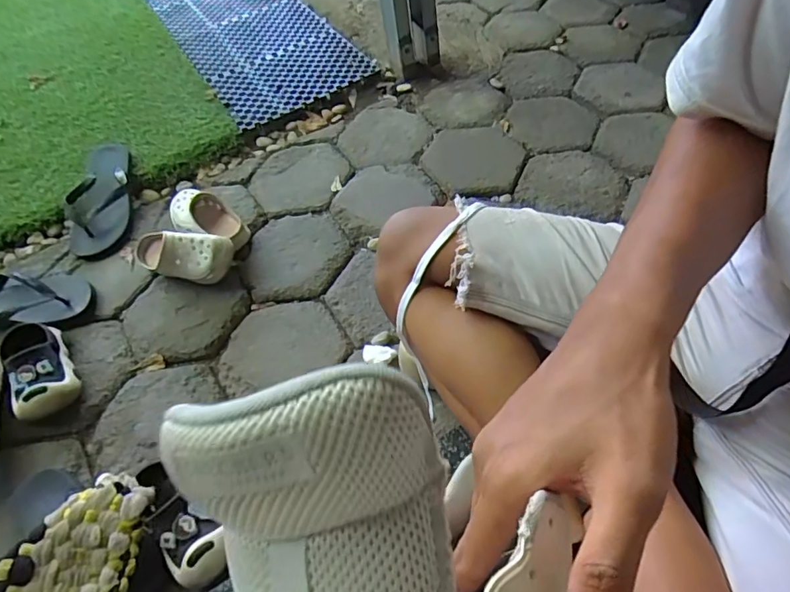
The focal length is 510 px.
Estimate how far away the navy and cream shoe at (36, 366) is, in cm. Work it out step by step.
Edge pixels: (36, 323), (36, 420)
Actual size across the line of sight ≈ 14.7 cm
Size in pixels = 420 - 323 = 97 px
Depth = focal length · actual size / size in pixels = 510 · 14.7 / 97 = 77.3 cm
